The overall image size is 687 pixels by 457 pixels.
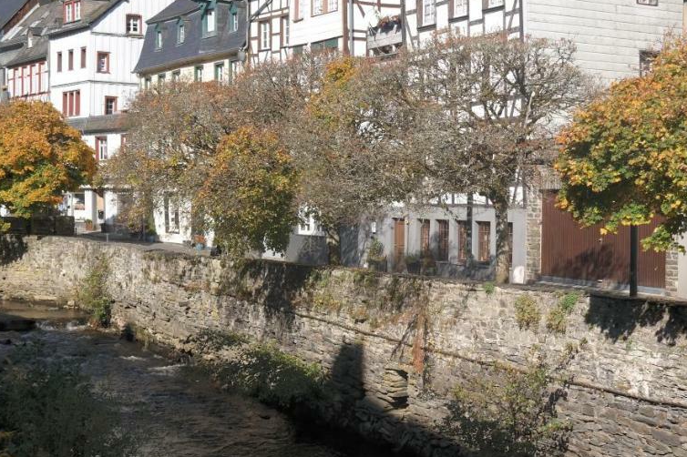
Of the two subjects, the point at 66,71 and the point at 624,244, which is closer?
the point at 624,244

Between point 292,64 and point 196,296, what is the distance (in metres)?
7.42

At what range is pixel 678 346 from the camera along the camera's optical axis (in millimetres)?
17041

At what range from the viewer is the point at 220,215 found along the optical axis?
29.3m

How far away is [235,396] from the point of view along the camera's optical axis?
27275 mm

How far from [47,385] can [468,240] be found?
1801cm

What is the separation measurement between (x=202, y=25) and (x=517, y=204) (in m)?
26.4

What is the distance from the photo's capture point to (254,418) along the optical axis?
25124 millimetres

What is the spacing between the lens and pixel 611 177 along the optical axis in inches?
666

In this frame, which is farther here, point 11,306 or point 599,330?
point 11,306

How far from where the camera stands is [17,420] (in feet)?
52.8

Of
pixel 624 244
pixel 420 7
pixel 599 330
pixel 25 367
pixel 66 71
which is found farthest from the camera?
pixel 66 71

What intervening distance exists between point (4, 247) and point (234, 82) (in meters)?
18.1

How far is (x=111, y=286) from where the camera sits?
38735mm

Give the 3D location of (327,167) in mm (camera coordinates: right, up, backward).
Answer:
(-370, 1430, -25931)

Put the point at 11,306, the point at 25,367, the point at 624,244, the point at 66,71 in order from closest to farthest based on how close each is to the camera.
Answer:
the point at 25,367, the point at 624,244, the point at 11,306, the point at 66,71

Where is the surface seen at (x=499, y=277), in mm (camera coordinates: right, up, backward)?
(3379, -1055, -23998)

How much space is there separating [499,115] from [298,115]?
6.09 m

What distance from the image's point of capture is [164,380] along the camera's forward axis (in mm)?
28877

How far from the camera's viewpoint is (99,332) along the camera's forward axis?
122ft

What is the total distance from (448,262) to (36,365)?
16331 mm

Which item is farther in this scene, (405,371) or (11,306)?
(11,306)

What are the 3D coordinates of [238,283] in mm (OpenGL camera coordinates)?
(-2936, -1540, -31036)
